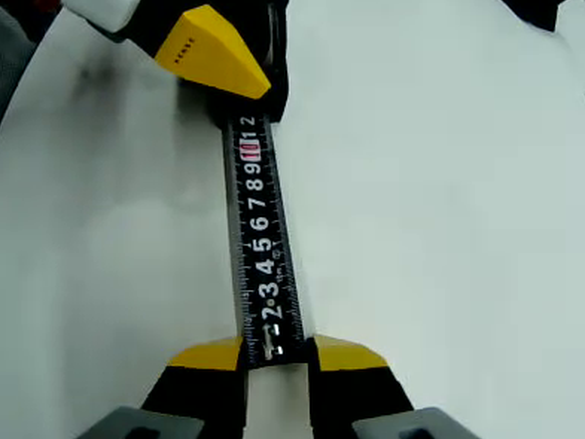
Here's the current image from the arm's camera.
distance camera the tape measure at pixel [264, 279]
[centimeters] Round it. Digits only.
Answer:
12
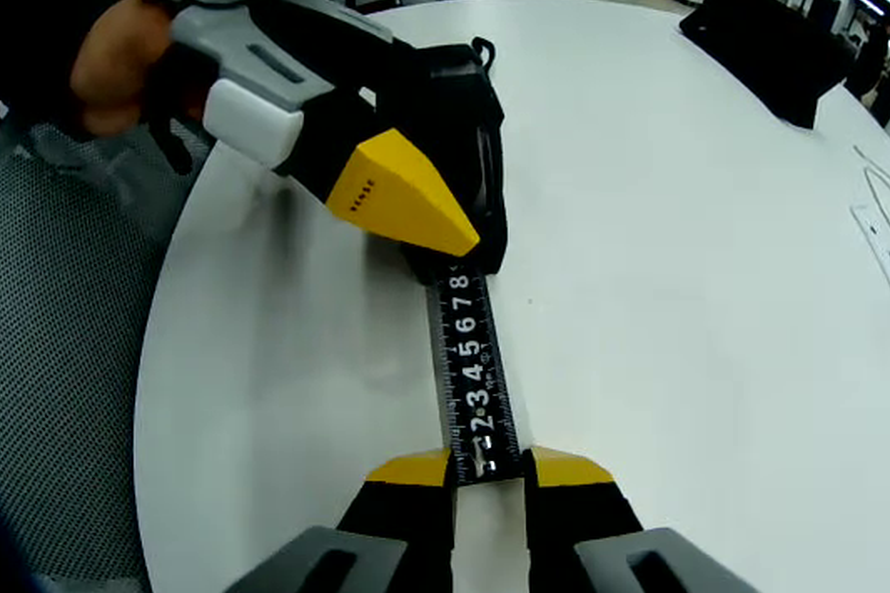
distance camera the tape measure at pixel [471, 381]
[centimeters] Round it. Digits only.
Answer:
12
